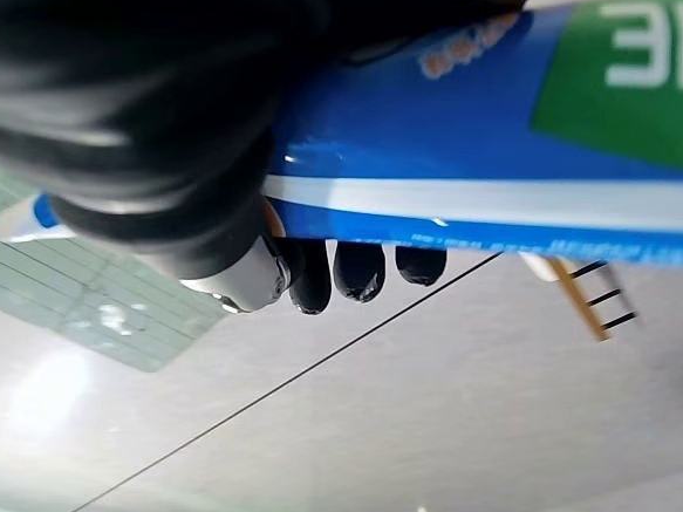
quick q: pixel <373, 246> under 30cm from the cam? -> yes
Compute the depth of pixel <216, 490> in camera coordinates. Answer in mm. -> 1118mm
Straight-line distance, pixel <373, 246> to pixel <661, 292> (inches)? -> 27.0in
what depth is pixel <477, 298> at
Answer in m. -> 0.643m
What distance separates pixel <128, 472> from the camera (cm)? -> 99.8cm
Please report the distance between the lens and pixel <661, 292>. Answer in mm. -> 606mm
